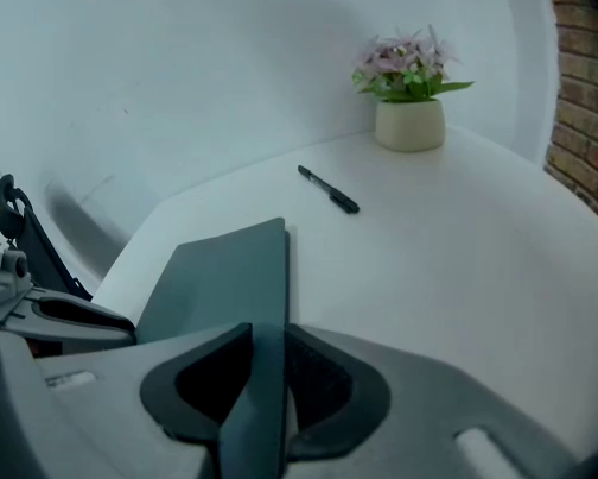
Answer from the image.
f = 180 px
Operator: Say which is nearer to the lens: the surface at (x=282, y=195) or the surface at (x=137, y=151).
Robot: Pretty sure it's the surface at (x=282, y=195).
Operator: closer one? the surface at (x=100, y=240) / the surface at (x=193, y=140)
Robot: Pretty sure it's the surface at (x=193, y=140).
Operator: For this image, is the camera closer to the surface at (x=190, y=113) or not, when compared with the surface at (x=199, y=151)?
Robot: Yes
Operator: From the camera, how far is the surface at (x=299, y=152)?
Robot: Approximately 37.5 cm.
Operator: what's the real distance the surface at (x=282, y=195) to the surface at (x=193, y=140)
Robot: It's about 29.3 cm.
